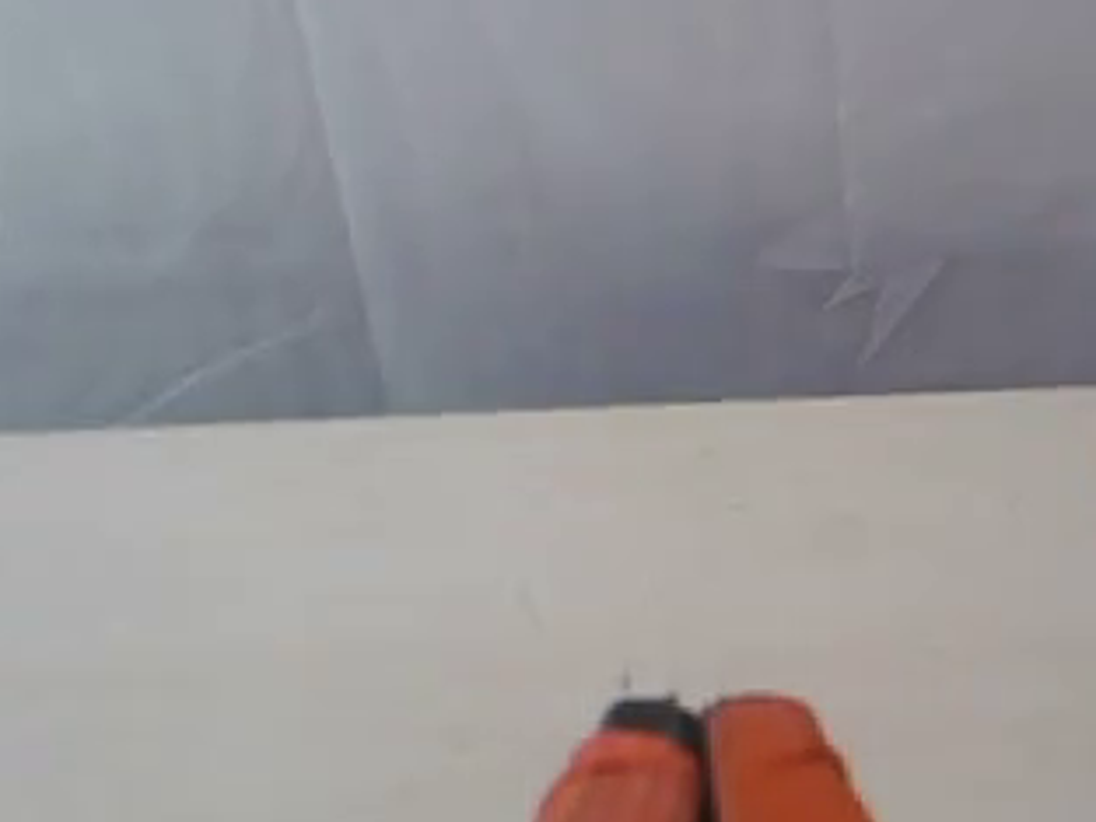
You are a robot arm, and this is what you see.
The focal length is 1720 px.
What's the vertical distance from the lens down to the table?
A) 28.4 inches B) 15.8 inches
B) 15.8 inches
